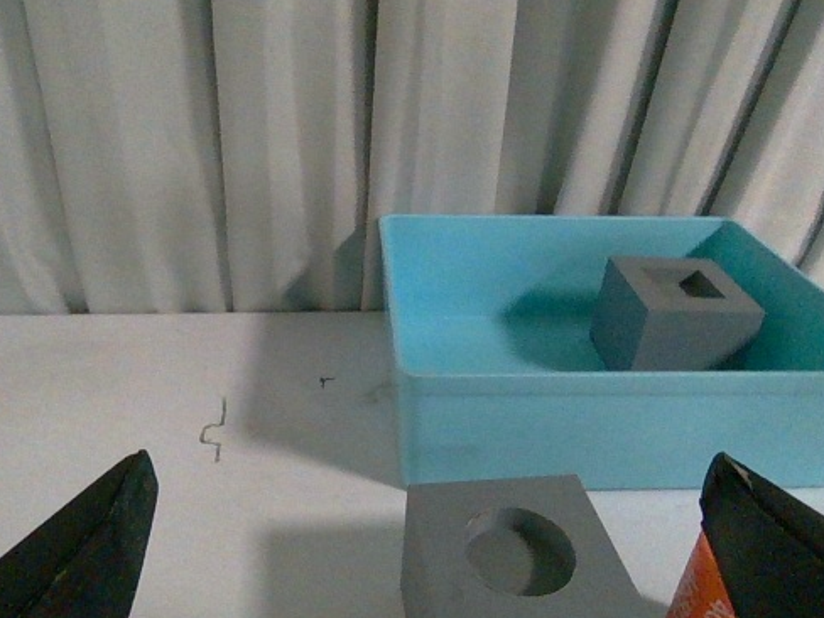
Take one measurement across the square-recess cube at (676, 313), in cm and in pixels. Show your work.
Actual size: about 12.8 cm
Endpoints: (595, 311), (762, 317)
Size in pixels = sqrt((762 - 595)^2 + (317 - 311)^2) = 167 px
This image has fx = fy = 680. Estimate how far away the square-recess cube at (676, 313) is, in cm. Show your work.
Depth = focal length * actual size / size in pixels = 680 * 12.8 / 167 = 52.1 cm
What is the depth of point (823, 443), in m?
0.422
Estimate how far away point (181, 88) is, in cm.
51.6
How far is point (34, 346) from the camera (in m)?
0.588
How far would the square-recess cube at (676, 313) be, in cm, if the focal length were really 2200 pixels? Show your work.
Depth = focal length * actual size / size in pixels = 2200 * 12.8 / 167 = 168.6 cm
